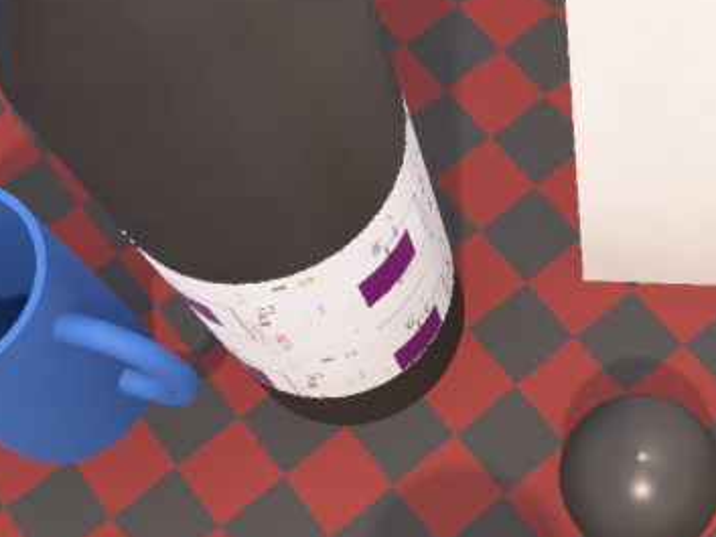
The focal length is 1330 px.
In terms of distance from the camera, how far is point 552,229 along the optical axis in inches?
20.55

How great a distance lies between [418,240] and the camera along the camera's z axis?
0.410m

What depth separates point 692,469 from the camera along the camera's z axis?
428 mm

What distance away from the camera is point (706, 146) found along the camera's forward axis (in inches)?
15.46

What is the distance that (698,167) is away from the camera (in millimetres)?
406

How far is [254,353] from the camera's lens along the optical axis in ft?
1.423

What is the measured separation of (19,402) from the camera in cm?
45.5

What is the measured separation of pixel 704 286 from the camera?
0.502 metres
